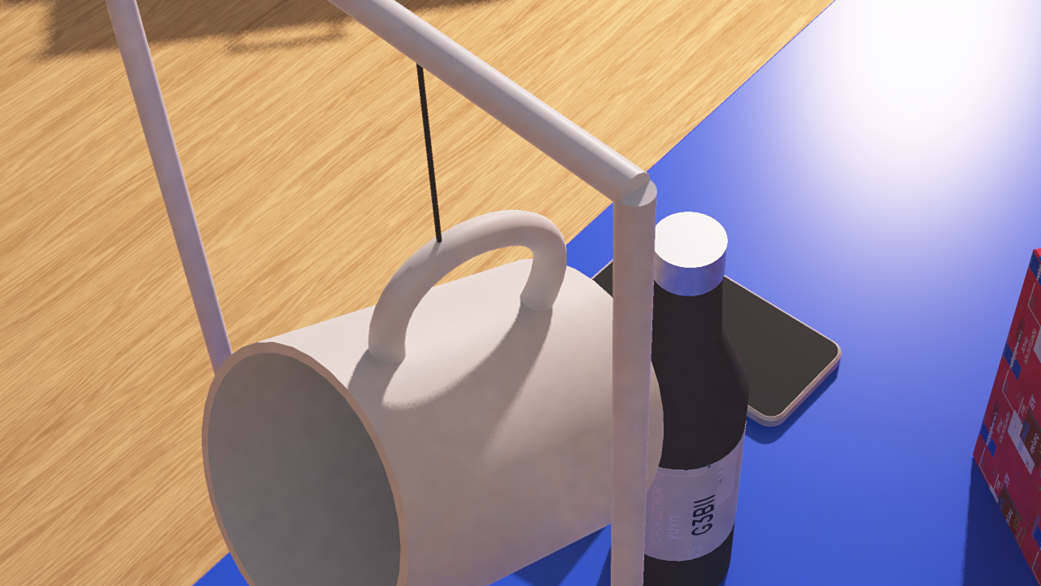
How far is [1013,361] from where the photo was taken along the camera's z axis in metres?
0.773

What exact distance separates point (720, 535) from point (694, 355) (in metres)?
0.130

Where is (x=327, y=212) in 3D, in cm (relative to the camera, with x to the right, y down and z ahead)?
(-26.2, -10.8, 219.8)

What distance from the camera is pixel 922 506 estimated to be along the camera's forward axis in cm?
82.9

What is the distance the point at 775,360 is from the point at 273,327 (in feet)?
4.159

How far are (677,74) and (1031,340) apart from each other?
1.641 m

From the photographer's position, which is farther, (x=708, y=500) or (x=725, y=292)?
(x=725, y=292)

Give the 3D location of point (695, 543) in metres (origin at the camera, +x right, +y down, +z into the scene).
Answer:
(0.082, 0.117, 0.758)

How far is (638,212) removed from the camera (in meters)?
0.339

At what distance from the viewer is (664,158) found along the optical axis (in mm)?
1002

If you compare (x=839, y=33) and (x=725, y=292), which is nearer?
(x=725, y=292)

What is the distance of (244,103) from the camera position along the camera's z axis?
92.45 inches

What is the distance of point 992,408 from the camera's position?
0.809m

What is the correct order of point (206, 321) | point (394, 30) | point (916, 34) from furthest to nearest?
point (916, 34)
point (206, 321)
point (394, 30)

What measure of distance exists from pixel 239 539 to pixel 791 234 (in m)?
0.546

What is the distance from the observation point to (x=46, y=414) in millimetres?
1990

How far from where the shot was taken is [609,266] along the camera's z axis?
3.063 feet
